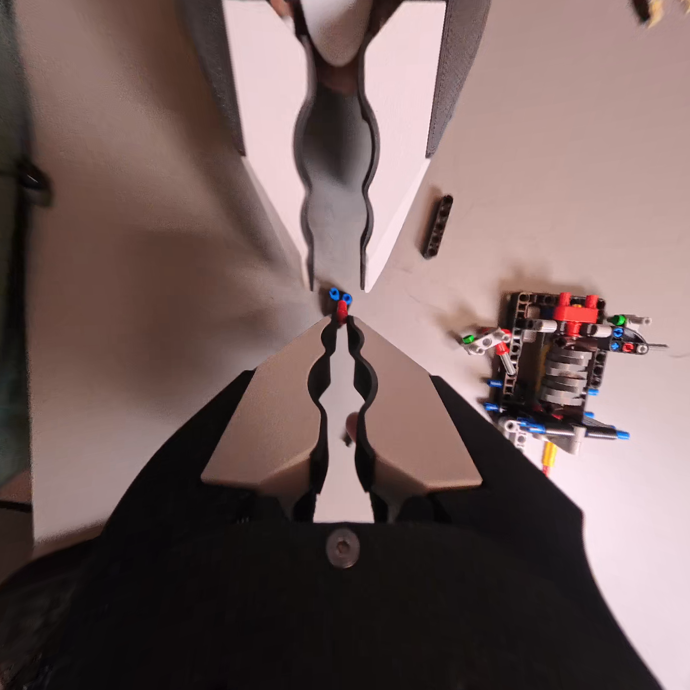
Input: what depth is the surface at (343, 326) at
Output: 12.7 centimetres
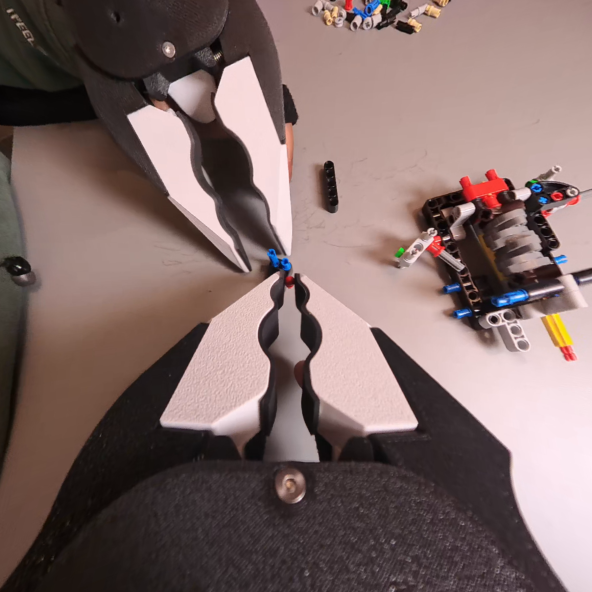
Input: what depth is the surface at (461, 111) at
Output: 20.7 centimetres
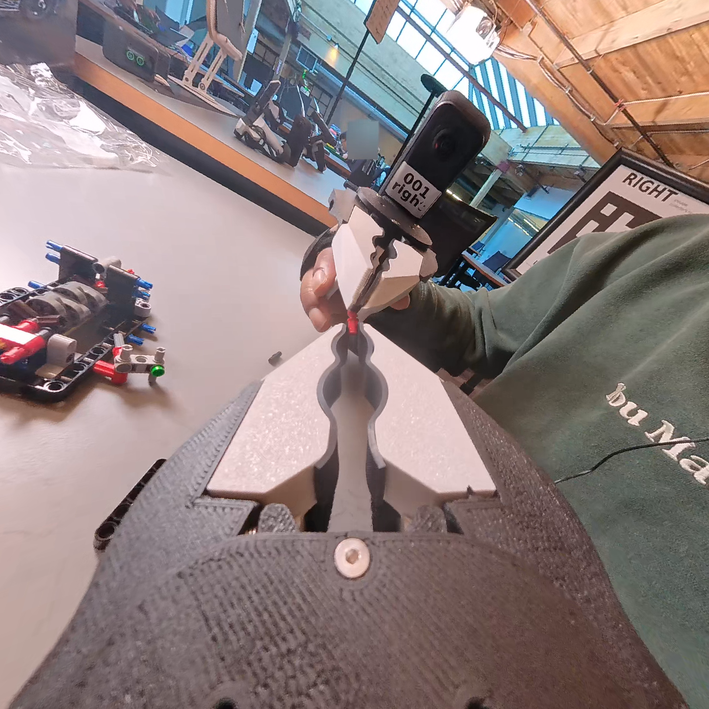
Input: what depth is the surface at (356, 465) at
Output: 22.2 centimetres
